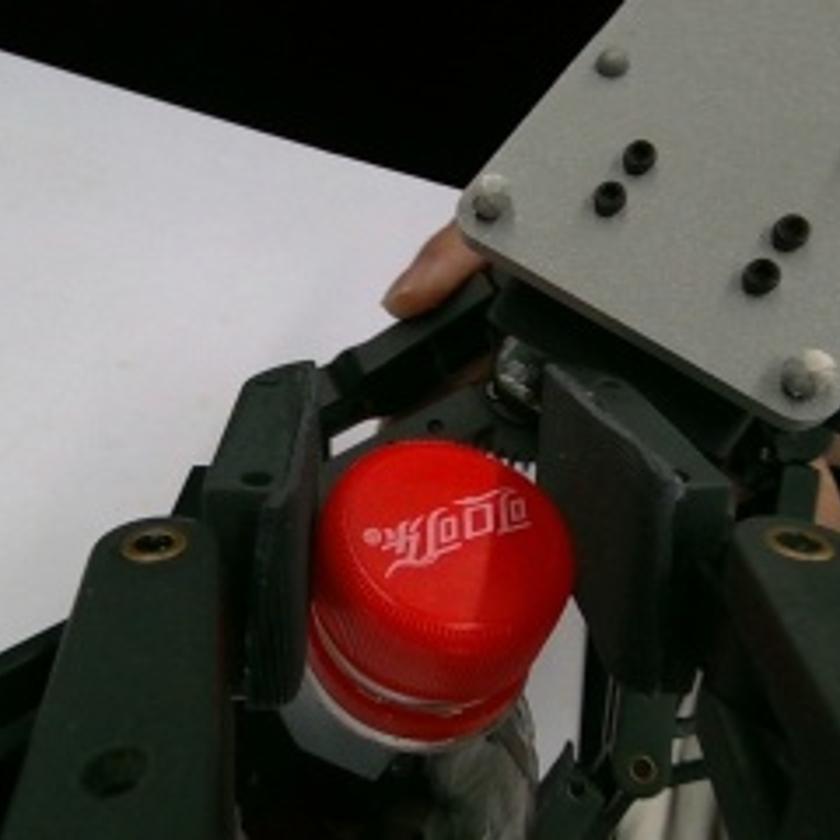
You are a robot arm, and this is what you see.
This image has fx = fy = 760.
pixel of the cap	x=439, y=568
